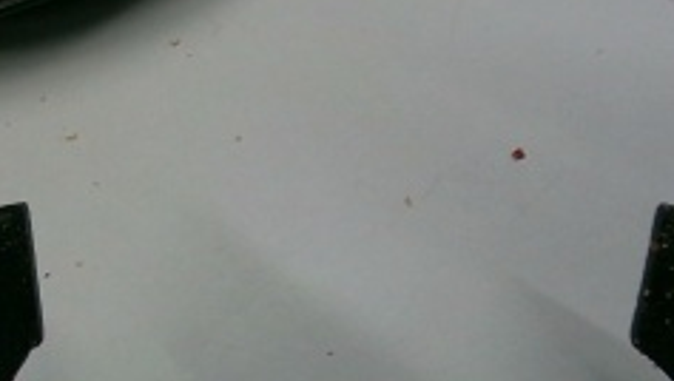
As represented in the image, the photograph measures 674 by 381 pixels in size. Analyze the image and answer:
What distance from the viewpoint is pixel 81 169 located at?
14.8 cm

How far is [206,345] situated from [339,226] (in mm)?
37

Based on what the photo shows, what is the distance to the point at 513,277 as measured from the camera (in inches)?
4.87

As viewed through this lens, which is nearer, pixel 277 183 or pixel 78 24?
pixel 277 183

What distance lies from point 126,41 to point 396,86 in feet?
0.26

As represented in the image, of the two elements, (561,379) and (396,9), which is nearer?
(561,379)

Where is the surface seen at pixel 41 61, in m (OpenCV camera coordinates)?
(-0.086, -0.038, 0.172)

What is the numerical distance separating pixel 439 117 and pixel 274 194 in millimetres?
43

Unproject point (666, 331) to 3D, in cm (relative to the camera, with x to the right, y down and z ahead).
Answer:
(4.3, 1.9, 8.7)

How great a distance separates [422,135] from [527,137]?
0.075 ft

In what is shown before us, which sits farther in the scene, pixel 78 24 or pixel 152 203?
pixel 78 24

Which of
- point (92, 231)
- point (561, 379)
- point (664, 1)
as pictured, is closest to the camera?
point (561, 379)

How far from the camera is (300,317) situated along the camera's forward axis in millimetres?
123

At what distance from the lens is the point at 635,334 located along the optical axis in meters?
0.10

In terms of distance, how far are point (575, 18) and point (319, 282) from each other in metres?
0.10

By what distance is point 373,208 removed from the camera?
0.14m

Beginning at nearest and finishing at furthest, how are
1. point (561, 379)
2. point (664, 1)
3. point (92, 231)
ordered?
point (561, 379) < point (92, 231) < point (664, 1)

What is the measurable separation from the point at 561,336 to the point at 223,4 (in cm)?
12.5

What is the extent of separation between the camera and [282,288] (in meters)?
0.13

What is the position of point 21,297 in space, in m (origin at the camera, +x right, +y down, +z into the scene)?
(-0.042, 0.014, 0.079)

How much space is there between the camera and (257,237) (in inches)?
5.25

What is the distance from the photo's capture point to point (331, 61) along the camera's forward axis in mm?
161

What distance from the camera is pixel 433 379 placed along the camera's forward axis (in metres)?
0.11
